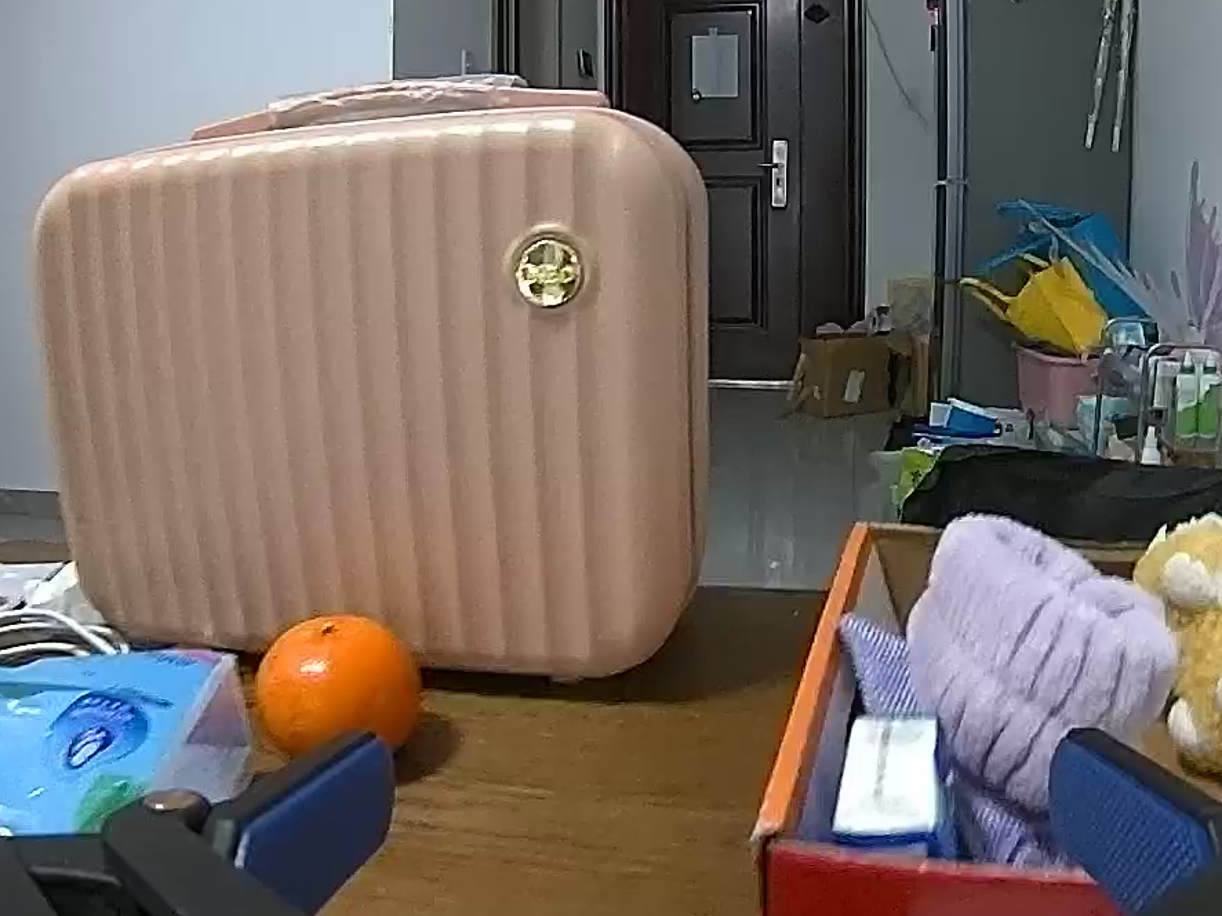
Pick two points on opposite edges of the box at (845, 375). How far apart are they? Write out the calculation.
Actual span ≈ 39.2 cm
Edges: (793, 375), (890, 375)
Span in the image = 890 - 793 = 97 px
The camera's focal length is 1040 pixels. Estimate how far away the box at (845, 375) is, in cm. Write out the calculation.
Depth = focal length · actual span / span in the image = 1040 · 39.2 / 97 = 420.3 cm
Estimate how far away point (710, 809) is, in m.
0.346
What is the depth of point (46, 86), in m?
2.465
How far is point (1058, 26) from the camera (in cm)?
261.4
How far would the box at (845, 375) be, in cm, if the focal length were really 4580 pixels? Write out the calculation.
Depth = focal length · actual span / span in the image = 4580 · 39.2 / 97 = 1850.9 cm
